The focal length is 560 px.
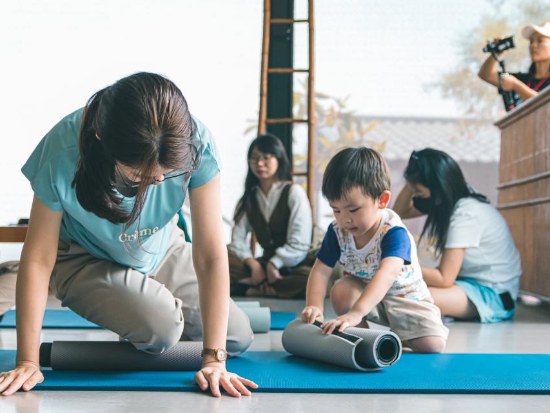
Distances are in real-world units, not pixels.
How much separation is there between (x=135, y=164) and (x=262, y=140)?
7.52 feet

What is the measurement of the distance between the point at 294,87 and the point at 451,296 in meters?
2.16

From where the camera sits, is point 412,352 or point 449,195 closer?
point 412,352

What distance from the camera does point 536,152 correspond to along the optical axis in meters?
2.80

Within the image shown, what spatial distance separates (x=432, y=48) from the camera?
12.6 ft

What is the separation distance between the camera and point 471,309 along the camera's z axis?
2.35 meters

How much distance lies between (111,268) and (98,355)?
21 cm

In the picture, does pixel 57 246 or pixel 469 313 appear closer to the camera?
pixel 57 246

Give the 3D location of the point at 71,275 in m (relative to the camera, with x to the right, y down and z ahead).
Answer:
(-0.49, 0.17, 1.35)

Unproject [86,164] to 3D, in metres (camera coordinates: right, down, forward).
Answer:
(-0.35, -0.08, 1.04)

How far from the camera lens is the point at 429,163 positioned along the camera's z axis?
240 centimetres

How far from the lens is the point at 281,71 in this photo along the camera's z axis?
148 inches

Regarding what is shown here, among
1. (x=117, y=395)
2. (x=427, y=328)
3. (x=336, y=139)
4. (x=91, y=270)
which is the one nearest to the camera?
(x=117, y=395)

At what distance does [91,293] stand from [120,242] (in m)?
0.15

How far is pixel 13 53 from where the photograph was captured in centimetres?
399

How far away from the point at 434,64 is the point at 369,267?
257 centimetres

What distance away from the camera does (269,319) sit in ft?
6.68

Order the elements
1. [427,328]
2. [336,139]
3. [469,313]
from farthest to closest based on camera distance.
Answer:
[336,139] → [469,313] → [427,328]

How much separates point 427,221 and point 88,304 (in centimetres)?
156

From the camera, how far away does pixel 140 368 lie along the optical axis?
4.40 feet

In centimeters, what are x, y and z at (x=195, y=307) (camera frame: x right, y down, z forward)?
(-22, 28, 153)

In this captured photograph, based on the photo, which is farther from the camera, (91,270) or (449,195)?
(449,195)

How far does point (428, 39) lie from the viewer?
3.85 metres
